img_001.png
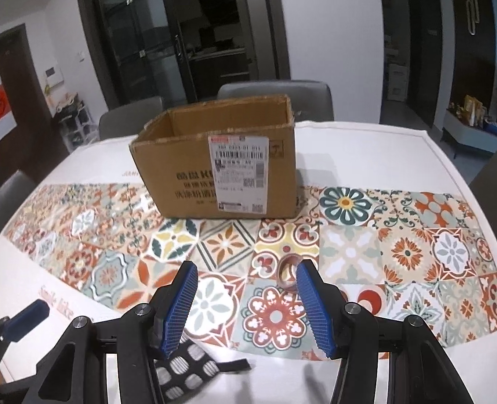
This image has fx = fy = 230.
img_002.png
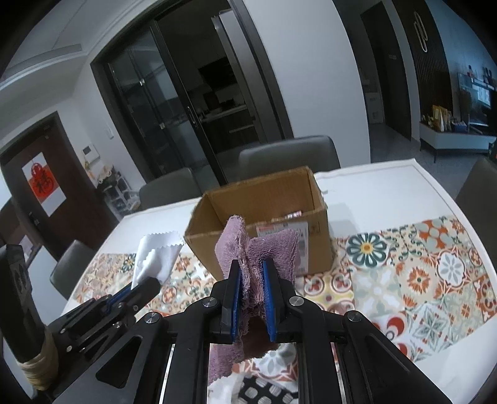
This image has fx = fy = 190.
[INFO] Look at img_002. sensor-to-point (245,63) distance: 113 cm
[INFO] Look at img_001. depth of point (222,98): 67 cm
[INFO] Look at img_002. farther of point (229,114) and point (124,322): point (229,114)
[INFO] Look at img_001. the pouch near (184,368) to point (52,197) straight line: 73 cm
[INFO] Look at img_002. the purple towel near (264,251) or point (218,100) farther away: point (218,100)
